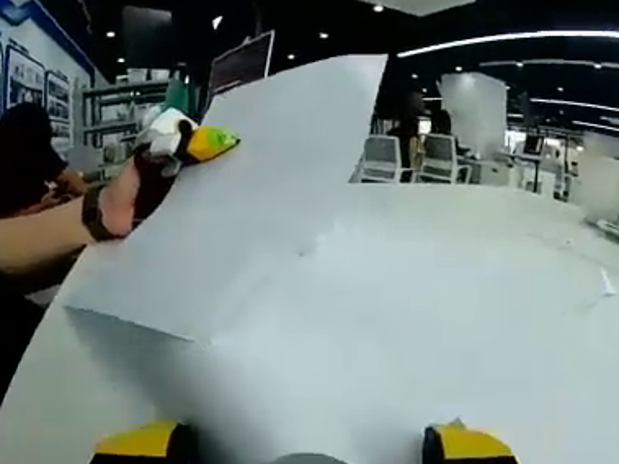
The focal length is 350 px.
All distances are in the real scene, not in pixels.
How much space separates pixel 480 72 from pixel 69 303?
252.81 inches

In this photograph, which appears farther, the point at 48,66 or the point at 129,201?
the point at 48,66

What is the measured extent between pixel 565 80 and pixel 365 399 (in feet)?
21.537

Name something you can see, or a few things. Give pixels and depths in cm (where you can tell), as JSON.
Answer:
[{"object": "table", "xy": [596, 370]}, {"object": "sheet", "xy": [253, 187], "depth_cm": 25.8}]

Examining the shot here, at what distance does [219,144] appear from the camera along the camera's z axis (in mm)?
295

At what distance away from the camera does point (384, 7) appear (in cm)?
326.8

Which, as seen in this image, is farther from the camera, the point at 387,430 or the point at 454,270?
the point at 454,270

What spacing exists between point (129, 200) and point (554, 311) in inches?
16.86

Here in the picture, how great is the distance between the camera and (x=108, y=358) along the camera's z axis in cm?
15.1

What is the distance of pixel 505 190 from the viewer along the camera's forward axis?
0.921 meters

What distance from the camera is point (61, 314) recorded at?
0.632ft

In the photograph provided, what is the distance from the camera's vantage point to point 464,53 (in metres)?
4.589

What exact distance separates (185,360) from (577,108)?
23.313 feet

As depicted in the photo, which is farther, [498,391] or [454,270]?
[454,270]

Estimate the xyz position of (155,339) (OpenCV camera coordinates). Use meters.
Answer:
(-0.087, 0.059, 0.174)

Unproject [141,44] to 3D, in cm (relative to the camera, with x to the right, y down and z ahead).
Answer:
(-77.5, -91.1, 131.3)

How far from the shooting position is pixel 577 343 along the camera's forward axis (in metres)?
0.160

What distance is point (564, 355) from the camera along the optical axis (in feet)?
0.493
